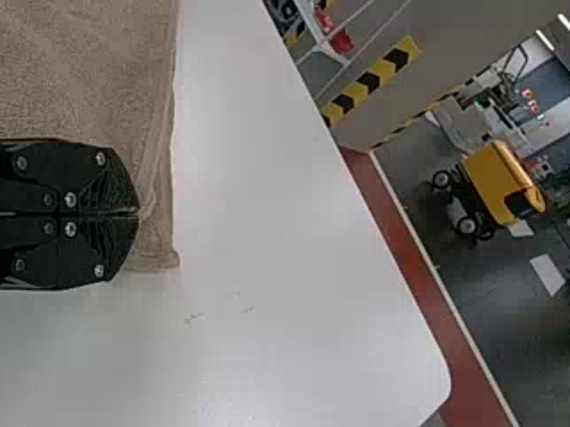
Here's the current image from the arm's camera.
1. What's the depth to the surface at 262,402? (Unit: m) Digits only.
0.25
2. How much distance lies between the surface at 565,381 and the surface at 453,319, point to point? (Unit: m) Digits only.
2.09
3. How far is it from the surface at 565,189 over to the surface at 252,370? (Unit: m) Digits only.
13.41
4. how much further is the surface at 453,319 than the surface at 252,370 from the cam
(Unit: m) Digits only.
2.39
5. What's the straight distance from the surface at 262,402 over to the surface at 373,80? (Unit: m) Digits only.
2.22
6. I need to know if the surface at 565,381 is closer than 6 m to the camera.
yes
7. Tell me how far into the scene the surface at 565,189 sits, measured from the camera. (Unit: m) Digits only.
11.10
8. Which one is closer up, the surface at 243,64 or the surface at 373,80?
surface at 243,64
